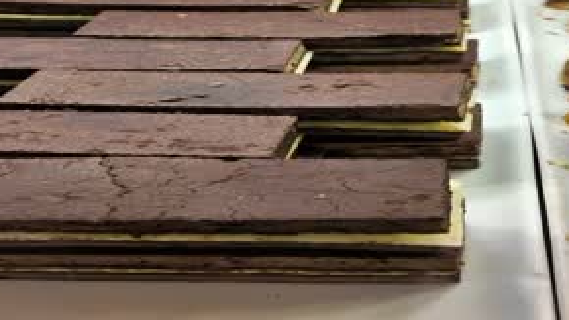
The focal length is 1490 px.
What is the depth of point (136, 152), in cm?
42.0
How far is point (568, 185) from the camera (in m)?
0.437
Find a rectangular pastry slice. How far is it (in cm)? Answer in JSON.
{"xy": [309, 30], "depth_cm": 48.1}
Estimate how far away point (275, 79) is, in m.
0.450
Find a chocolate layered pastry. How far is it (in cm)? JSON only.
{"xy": [281, 95], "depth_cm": 44.1}
